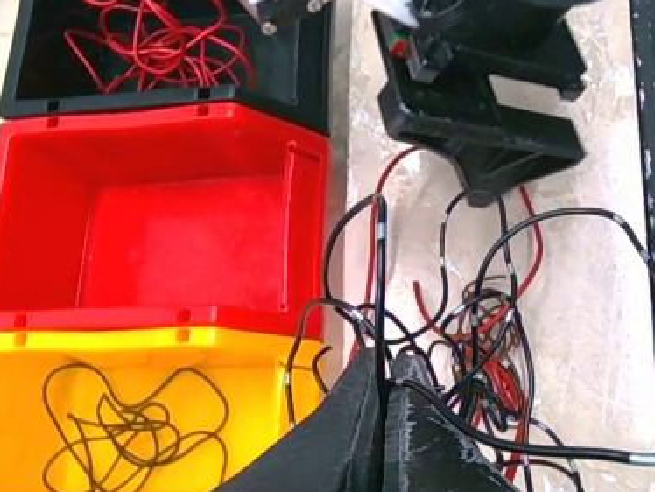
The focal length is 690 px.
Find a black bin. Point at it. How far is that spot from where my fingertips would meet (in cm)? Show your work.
Where the fingertips would meet: at (390, 369), depth: about 14.8 cm
Black bin: at (49, 79), depth: about 40.9 cm
Forward = object depth - fingertip depth = 40.9 - 14.8 = 26.1 cm
Right of the fingertips: about -22.0 cm
Down from the fingertips: about -13.1 cm
Total distance = sqrt(forward^2 + right^2 + down^2) = sqrt(26.1^2 + (-22.0)^2 + (-13.1)^2) = 36.6 cm
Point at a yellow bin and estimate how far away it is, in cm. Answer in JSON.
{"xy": [6, 442], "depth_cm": 35.7}
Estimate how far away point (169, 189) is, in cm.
44.1
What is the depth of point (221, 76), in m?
0.444
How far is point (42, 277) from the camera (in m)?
0.394
